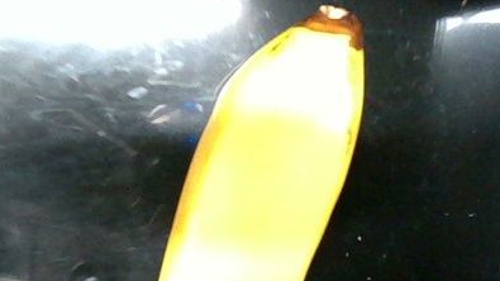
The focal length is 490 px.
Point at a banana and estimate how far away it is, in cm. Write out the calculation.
Location: (272, 158)
Endpoints: (171, 235), (304, 277)
Apparent size = √((304 − 171)² + (277 − 235)²) = 139 px
True size ≈ 3.4 cm
Depth = focal length × true size / apparent size = 490 × 3.4 / 139 = 12.0 cm
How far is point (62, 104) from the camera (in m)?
0.155
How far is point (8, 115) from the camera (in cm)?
15.4
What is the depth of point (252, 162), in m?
0.113
